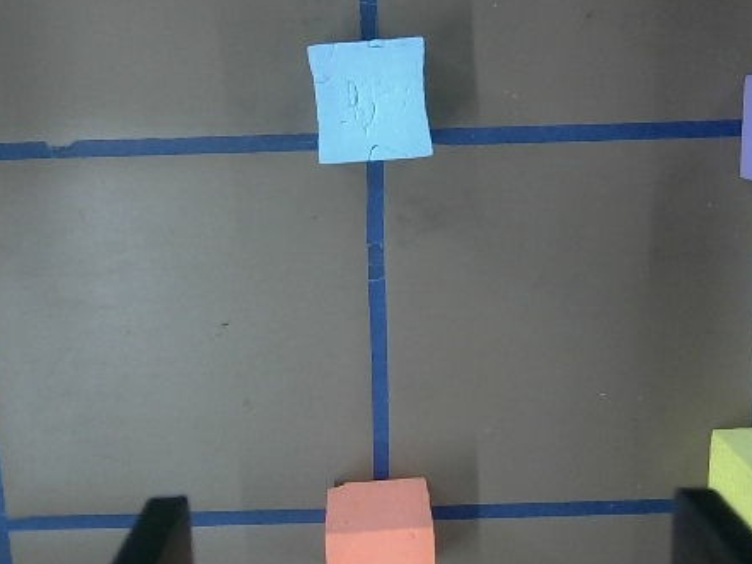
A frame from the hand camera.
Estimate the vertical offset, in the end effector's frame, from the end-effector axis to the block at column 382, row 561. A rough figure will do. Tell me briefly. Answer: Shift 16 cm down.
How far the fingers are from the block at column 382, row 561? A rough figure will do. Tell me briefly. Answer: Estimated at 31 cm.
